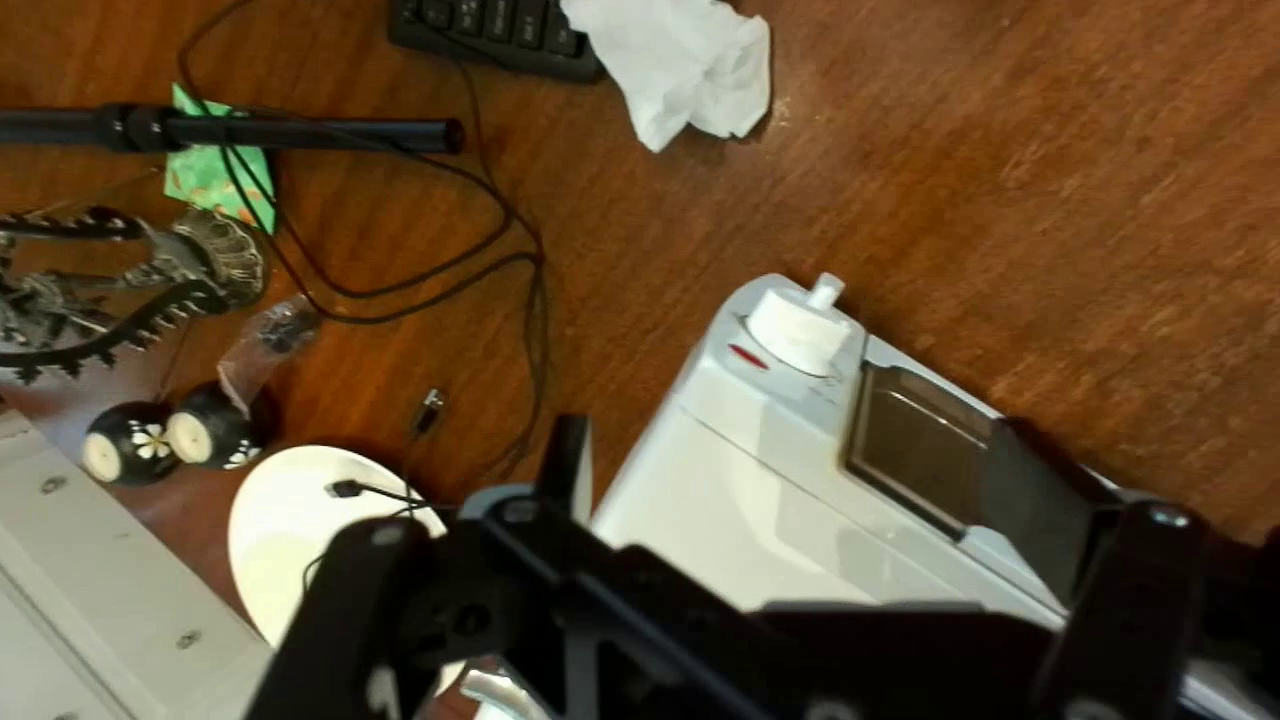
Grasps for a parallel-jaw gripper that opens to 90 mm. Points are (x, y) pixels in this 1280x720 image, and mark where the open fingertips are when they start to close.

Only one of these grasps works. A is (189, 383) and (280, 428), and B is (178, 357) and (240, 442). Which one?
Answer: A

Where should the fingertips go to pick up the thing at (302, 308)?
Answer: [[197, 380], [279, 409]]

